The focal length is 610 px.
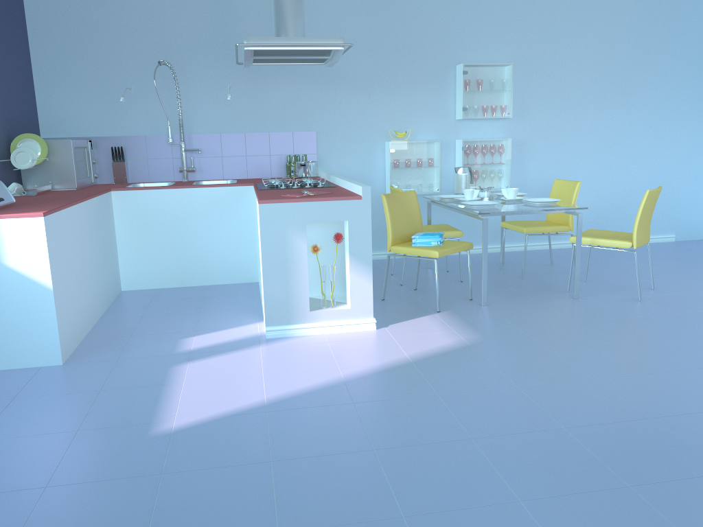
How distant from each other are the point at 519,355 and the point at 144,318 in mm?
2238

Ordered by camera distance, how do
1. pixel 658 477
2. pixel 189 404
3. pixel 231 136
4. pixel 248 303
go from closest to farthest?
pixel 658 477 → pixel 189 404 → pixel 248 303 → pixel 231 136

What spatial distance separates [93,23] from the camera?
4.64 metres

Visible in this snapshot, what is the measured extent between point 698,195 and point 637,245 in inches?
102

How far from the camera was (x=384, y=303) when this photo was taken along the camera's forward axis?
395 centimetres

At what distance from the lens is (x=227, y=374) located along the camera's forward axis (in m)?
2.82

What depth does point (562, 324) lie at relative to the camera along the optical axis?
11.2 ft

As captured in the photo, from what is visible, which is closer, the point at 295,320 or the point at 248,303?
the point at 295,320

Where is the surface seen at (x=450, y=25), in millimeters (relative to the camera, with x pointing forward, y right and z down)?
(5119, 834, -2000)

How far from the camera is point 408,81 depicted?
5.15m

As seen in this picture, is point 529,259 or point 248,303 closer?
point 248,303

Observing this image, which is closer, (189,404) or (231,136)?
(189,404)

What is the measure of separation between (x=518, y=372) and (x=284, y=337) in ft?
4.12

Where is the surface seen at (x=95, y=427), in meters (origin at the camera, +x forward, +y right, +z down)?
(2.32, -0.98, 0.62)

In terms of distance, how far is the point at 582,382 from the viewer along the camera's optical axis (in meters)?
2.62

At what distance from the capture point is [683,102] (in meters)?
5.63

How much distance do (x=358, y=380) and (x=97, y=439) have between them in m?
1.08

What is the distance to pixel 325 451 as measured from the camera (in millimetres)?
2093

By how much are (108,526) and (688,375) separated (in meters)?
2.37

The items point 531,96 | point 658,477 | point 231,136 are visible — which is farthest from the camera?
point 531,96

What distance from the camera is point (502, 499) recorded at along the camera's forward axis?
179cm

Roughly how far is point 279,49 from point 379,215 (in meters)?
2.04

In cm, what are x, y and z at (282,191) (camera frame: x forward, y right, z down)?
(372, -42, -44)
